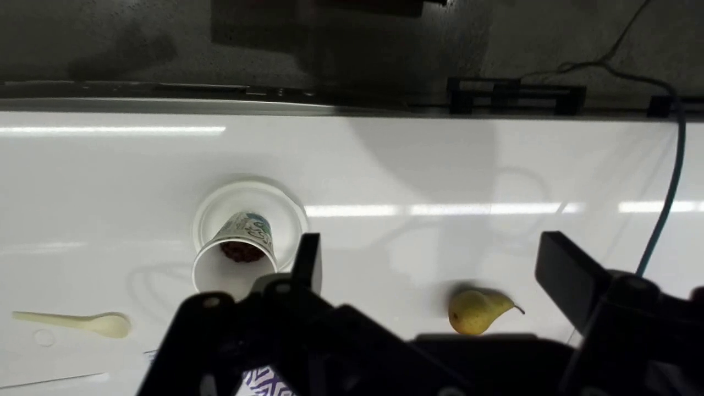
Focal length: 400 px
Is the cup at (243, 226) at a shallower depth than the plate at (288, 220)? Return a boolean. true
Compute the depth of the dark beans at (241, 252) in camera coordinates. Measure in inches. 20.6in
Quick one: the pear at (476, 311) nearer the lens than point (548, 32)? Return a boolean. true
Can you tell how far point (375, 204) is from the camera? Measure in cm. 55.3cm
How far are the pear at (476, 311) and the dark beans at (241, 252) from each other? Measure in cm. 33.4cm
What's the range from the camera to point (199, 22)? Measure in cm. 125.7cm
